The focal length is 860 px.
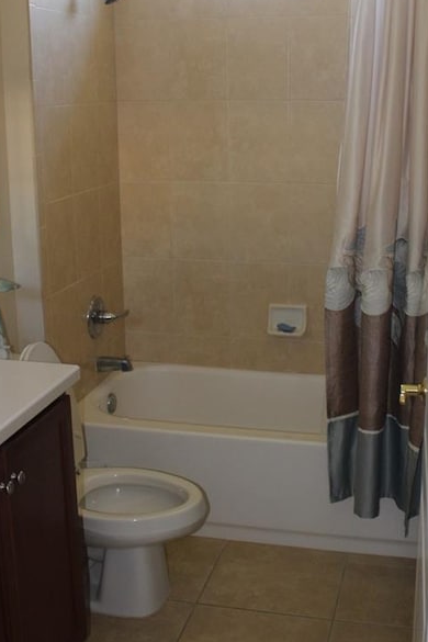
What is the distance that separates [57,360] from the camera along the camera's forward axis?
269 cm

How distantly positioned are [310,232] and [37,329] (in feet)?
3.85

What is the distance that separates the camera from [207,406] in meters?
3.71

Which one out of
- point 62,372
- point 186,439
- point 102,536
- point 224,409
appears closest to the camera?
point 62,372

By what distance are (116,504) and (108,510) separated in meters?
0.04

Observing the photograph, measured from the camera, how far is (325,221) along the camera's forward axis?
3432mm

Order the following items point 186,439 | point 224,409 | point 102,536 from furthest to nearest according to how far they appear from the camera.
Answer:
point 224,409 → point 186,439 → point 102,536

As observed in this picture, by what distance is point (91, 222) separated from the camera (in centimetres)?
334

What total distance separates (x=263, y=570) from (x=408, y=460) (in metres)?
0.69

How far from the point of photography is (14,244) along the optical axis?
286cm

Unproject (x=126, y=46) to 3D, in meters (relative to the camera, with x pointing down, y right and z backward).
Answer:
(-1.12, -0.35, -3.46)

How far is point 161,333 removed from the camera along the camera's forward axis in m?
3.77

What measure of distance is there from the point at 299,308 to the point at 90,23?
139cm

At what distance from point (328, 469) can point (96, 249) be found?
4.11 feet

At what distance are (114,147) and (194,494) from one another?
5.08 feet

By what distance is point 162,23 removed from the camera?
3.40 m

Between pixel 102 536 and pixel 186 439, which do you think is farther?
pixel 186 439

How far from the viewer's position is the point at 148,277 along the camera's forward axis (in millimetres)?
3707

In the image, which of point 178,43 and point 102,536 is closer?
point 102,536

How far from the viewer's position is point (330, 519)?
9.90ft

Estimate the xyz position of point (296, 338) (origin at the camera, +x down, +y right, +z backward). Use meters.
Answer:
(0.07, 0.35, -3.59)

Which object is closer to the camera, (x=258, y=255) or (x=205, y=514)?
(x=205, y=514)

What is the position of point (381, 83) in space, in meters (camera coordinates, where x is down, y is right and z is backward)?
(-0.72, 0.51, -2.57)
